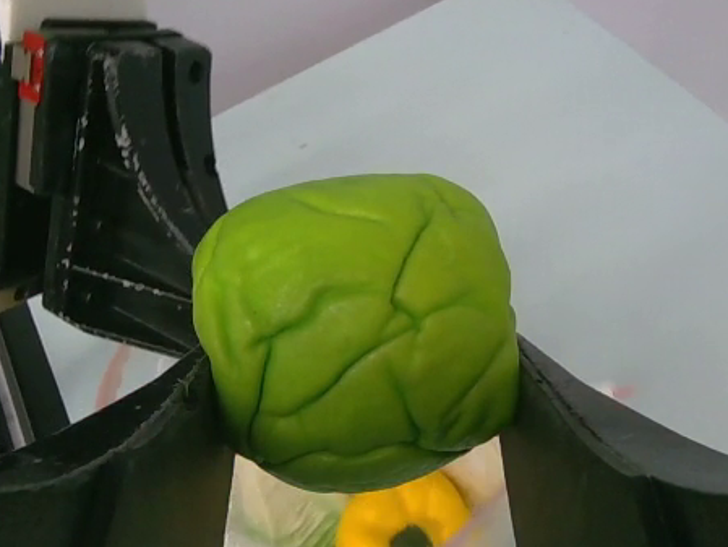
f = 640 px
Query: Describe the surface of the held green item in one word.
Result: Creased
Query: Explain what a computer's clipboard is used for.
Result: It temporarily holds copied or cut data so that it can be pasted elsewhere.
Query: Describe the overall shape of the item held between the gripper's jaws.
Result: Rounded and slightly boxy
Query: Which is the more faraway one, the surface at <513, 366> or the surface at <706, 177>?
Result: the surface at <706, 177>
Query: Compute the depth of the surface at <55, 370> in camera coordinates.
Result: 23.6 inches
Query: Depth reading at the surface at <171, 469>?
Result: 3.7 inches
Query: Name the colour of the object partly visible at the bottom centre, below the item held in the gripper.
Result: It is bright yellow.
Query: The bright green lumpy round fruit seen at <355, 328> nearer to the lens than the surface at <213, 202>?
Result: yep
